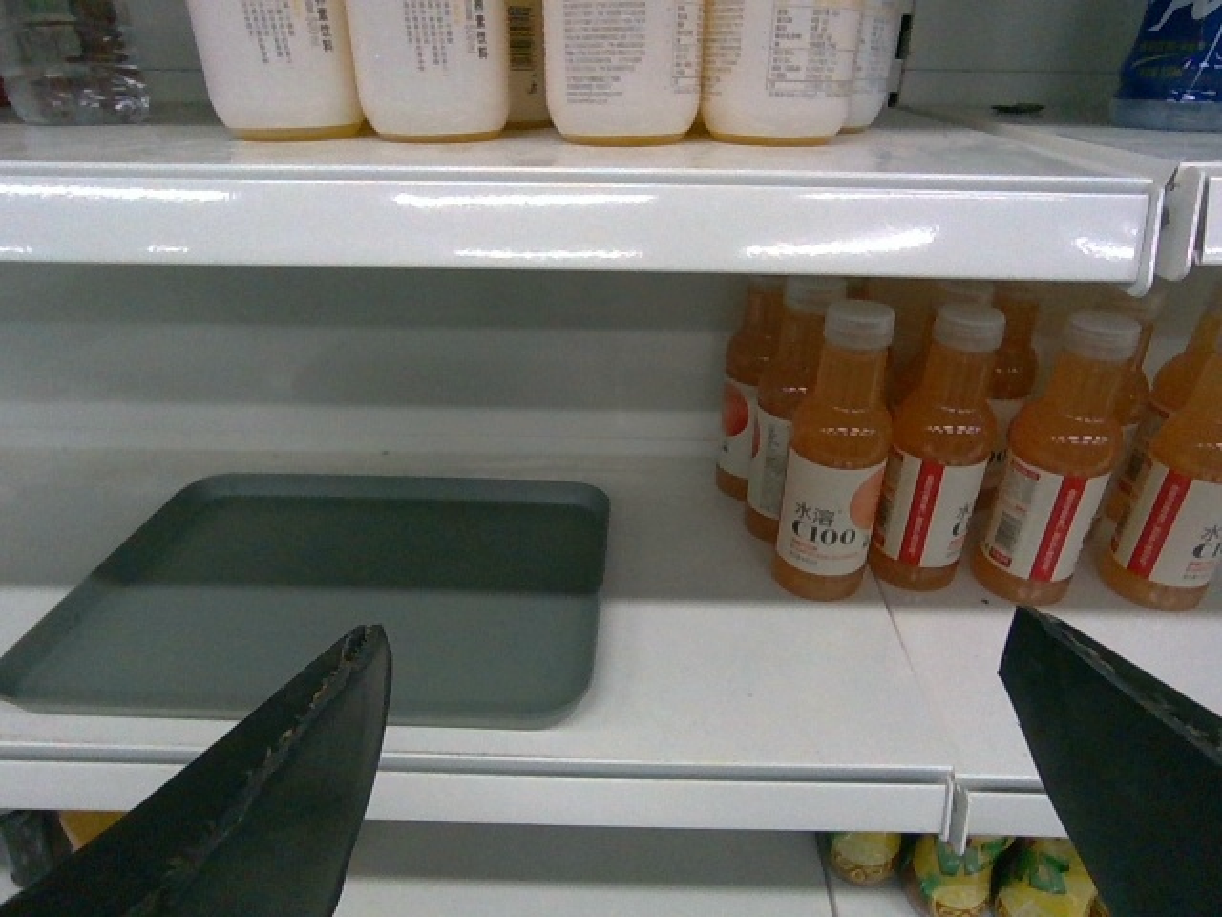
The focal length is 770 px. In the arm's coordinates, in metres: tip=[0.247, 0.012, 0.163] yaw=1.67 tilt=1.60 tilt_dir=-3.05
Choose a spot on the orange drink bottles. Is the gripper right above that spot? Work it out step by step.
Orange drink bottles: at (936, 469)
Going straight down, the gripper lands: below the picture
Offset right in the picture ≈ 0.182 m
Offset up in the picture ≈ 0.349 m
Picture right, in the arm's axes = (cos(yaw), sin(yaw)) = (cos(1.67), sin(1.67)) = (-0.099, 0.995)
Picture up, in the arm's axes = (-sin(yaw), cos(yaw)) = (-0.995, -0.099)
Move = offset right × picture right + offset up × picture up = 0.182 × (-0.099, 0.995) + 0.349 × (-0.995, -0.099) = (-0.365, 0.147) m
Goal = tip + move = (0.247, 0.012) + (-0.365, 0.147) = (-0.118, 0.159) m
Length of the move = √((-0.365)² + 0.147²) = 0.393 m
Lined up (within 0.02 m)? 0.393 ≥ 0.02, so no
